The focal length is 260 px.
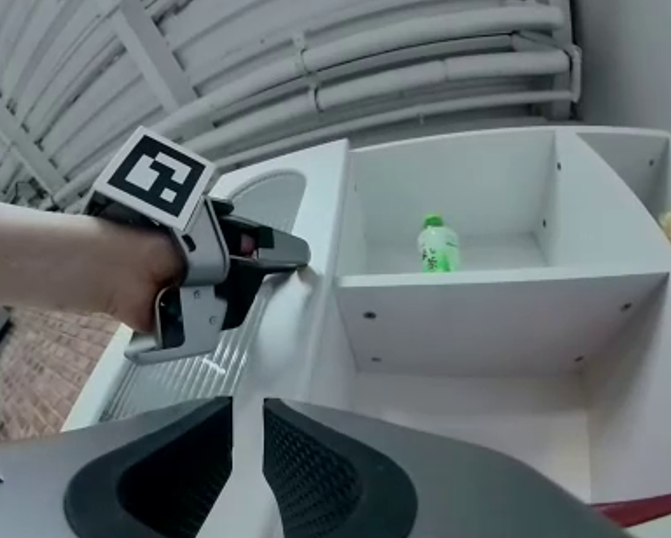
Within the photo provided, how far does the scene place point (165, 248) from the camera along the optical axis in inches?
5.55

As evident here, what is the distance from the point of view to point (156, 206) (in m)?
0.132

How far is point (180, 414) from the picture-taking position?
0.076m

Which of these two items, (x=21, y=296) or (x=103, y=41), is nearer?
(x=21, y=296)

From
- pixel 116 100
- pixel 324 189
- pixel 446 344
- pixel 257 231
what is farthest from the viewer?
pixel 116 100

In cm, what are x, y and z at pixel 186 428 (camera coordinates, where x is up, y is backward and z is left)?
(-5.4, -6.9, 4.5)

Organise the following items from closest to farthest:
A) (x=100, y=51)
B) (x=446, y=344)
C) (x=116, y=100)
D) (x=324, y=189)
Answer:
(x=446, y=344), (x=324, y=189), (x=100, y=51), (x=116, y=100)

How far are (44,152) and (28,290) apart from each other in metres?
3.133

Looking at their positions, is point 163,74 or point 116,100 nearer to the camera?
point 163,74

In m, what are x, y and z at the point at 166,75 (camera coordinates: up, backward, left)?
(1.052, -1.006, 0.815)

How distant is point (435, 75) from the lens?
844 mm

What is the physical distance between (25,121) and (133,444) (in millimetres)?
3197

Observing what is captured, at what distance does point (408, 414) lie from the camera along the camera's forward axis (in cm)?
38.9

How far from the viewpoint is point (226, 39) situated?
3.384 feet

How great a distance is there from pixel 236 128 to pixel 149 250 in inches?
45.69

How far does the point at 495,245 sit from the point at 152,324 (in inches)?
25.44

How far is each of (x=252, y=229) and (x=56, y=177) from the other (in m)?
3.118

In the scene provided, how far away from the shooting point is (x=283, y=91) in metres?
1.010

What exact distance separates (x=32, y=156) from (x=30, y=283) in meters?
3.103

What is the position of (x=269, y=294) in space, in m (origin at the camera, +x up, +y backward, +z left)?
(-0.028, -0.276, 0.069)

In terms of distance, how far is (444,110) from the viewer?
0.974 metres

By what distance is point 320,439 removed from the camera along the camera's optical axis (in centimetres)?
7.5
